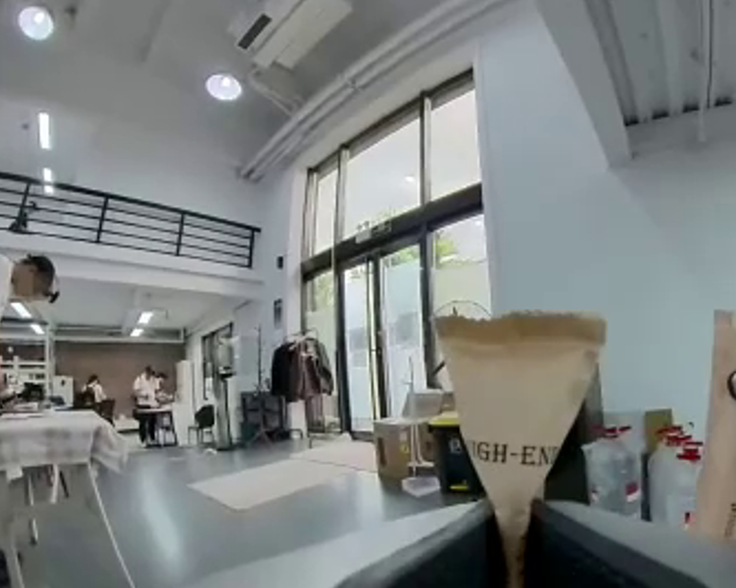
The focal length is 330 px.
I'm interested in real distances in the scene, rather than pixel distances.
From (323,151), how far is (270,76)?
4.707 ft

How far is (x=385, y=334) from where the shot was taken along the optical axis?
157.91 inches

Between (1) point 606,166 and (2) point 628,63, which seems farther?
(1) point 606,166

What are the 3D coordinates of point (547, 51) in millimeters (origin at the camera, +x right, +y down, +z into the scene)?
(1463, -2411, 2585)

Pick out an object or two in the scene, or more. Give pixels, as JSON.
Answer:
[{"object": "tan paper scrap", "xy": [520, 410]}]

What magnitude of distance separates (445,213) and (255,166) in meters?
4.223

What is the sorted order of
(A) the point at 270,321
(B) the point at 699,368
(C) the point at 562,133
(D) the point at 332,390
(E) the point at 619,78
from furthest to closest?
(A) the point at 270,321 > (D) the point at 332,390 > (C) the point at 562,133 > (E) the point at 619,78 > (B) the point at 699,368

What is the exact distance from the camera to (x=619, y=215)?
75.66 inches

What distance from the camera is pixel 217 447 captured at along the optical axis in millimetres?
4727

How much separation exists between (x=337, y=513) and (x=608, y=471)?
5.399ft

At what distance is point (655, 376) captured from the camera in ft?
5.142

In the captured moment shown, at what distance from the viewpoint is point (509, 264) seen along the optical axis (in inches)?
101.07

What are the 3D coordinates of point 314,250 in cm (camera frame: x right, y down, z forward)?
(-83.3, -67.1, 554.3)

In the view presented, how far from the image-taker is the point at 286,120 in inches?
236.62

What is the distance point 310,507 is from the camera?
6.851ft

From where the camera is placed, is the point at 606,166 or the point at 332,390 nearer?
the point at 606,166

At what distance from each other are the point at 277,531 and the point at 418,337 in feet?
7.747

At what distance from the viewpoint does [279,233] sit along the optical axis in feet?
18.883
